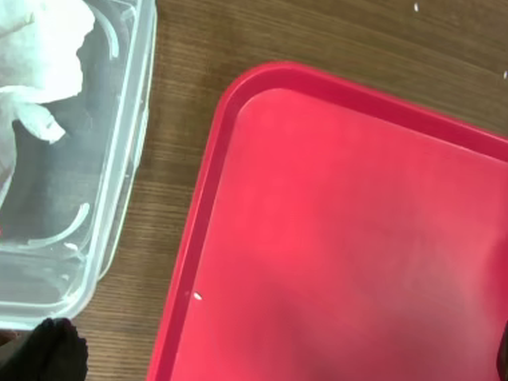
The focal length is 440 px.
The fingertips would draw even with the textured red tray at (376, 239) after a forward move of 194 millimeters.
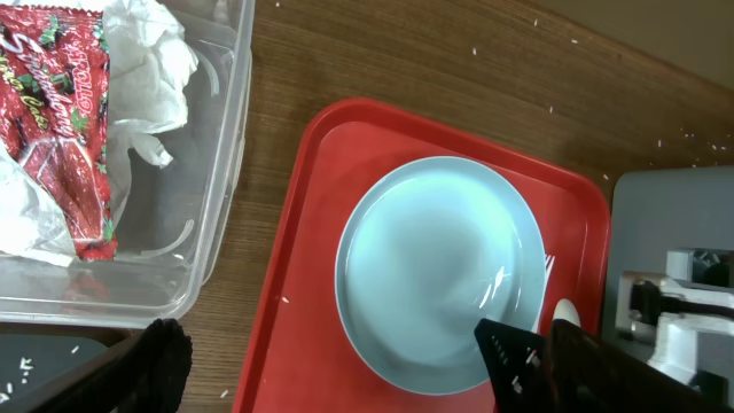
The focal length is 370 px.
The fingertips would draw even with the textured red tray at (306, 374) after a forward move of 122 millimeters.
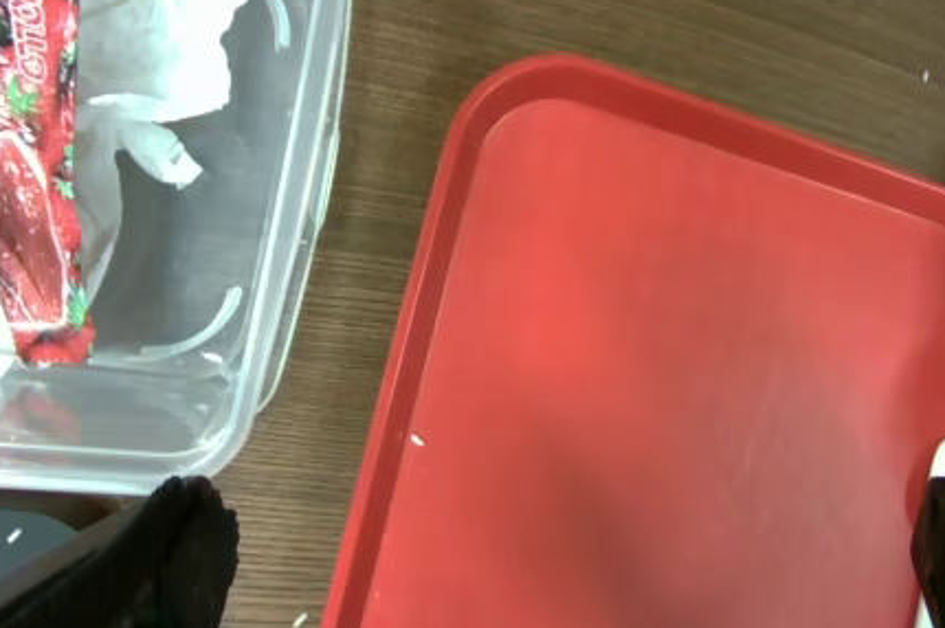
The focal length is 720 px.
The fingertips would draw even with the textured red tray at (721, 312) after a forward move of 202 millimeters.
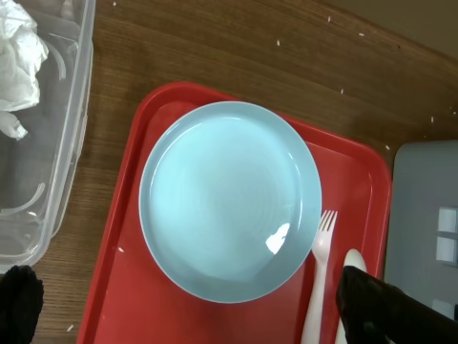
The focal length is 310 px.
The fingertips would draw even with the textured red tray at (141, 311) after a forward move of 123 millimeters.
